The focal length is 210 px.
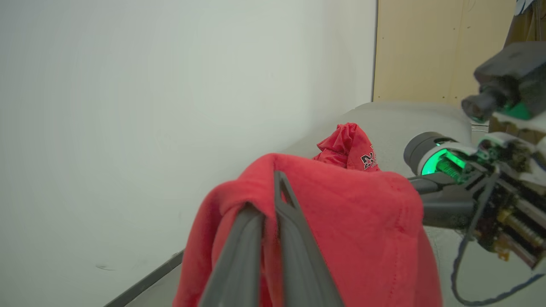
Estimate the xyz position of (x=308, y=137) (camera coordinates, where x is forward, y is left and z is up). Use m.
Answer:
(0.876, -0.147, 0.109)

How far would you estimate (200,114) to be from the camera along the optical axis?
776 millimetres

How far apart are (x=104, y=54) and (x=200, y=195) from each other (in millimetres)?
549

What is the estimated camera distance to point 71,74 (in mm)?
502

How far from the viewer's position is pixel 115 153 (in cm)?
61.0

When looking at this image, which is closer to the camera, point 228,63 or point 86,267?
point 86,267

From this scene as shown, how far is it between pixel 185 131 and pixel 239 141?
0.813 feet

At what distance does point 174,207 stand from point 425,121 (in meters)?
1.062

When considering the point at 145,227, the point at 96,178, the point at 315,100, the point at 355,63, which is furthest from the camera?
the point at 355,63

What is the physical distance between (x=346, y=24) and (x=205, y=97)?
1.182m

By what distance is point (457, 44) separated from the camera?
143.6 cm

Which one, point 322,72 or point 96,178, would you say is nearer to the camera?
point 96,178

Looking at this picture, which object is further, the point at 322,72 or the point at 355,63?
the point at 355,63

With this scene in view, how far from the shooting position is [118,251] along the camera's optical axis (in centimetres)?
66.2

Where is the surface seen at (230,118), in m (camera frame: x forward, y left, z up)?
(0.872, 0.180, 0.186)

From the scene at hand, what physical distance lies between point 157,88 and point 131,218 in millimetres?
434

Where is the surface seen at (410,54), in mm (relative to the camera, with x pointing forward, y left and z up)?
(1635, -1111, 882)

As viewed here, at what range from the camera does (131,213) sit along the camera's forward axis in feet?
2.199

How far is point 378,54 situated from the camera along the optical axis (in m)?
1.771

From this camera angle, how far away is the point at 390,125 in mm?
838

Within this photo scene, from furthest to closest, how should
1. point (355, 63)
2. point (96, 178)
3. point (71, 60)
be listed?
point (355, 63), point (96, 178), point (71, 60)

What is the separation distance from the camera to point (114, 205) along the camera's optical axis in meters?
0.633

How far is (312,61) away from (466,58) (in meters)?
1.232
